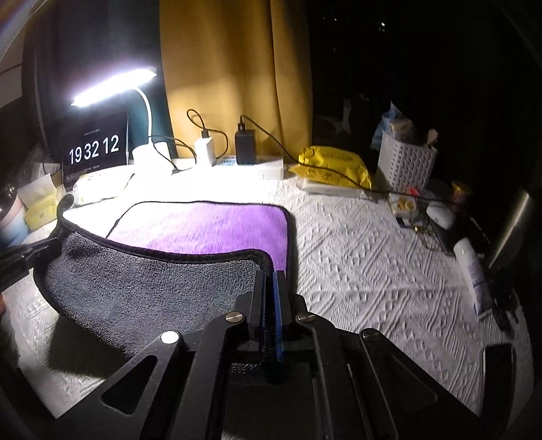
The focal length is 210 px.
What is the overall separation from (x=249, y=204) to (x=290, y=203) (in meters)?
0.070

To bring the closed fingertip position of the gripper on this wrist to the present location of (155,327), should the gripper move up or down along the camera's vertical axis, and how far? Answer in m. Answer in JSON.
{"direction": "down", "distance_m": 0.048}

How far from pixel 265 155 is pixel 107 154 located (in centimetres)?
42.1

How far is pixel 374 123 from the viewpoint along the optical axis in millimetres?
384

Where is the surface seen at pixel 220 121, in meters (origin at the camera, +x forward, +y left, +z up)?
(0.419, 0.108, 0.222)

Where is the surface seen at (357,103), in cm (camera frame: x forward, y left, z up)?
(36.6, -19.0, 25.1)

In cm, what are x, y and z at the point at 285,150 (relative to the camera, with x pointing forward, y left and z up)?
(44.6, -3.6, 15.6)

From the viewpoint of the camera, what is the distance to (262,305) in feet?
0.283

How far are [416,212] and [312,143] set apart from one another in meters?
0.272

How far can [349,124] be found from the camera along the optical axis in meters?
0.399

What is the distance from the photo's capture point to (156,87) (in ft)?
1.224

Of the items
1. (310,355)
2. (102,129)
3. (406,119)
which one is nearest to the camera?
(310,355)

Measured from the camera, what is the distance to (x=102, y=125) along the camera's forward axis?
389 millimetres

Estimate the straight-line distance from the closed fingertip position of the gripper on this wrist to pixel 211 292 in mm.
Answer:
55

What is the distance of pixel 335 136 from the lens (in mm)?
423

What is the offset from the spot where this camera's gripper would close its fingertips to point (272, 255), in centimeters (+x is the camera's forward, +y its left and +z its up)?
(12.4, -0.4, -0.5)

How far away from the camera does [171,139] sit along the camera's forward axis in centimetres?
46.6

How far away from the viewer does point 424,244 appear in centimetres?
25.7

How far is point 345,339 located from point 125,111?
0.623m

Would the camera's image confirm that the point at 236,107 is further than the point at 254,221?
Yes

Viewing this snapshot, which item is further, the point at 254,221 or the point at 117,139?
the point at 117,139

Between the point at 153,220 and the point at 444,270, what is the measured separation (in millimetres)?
455

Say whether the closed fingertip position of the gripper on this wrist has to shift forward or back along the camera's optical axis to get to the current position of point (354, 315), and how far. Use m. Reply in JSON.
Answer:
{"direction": "forward", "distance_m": 0.057}

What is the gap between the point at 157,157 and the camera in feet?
1.345

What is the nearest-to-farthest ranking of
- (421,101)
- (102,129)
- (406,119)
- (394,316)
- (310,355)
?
(310,355), (394,316), (406,119), (421,101), (102,129)

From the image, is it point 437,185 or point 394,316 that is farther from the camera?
point 437,185

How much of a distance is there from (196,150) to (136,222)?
18.5 centimetres
